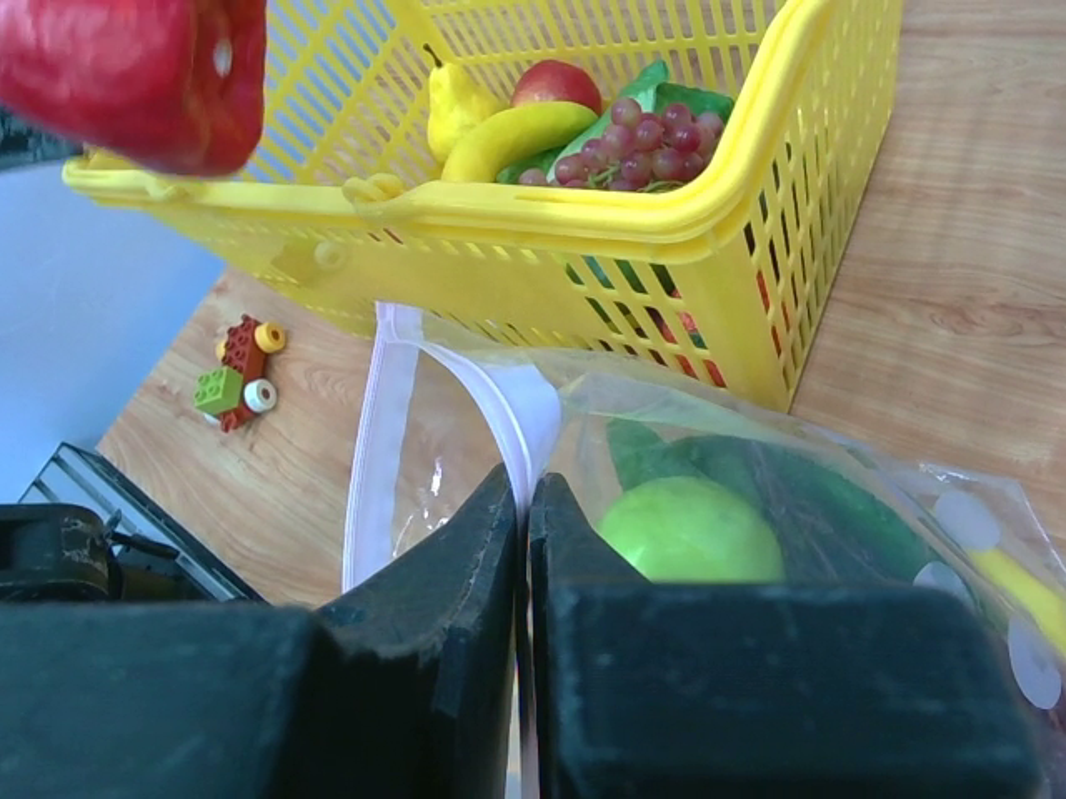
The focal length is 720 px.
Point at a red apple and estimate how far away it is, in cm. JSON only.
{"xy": [555, 82], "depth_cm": 54.4}
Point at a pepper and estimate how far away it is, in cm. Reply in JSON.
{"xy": [134, 74], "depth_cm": 16.1}
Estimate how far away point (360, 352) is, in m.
0.612
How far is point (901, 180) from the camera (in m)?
0.463
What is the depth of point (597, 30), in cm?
53.2
